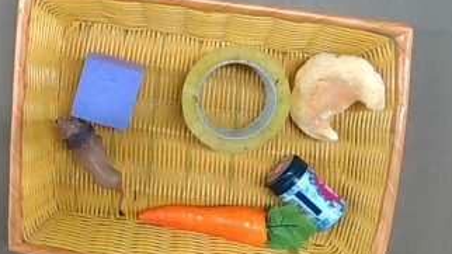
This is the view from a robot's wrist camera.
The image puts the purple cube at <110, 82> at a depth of 21 inches.
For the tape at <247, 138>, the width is 4 inches.
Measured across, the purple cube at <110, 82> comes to 2 inches.
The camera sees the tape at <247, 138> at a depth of 21 inches.
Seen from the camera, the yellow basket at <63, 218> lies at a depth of 23 inches.
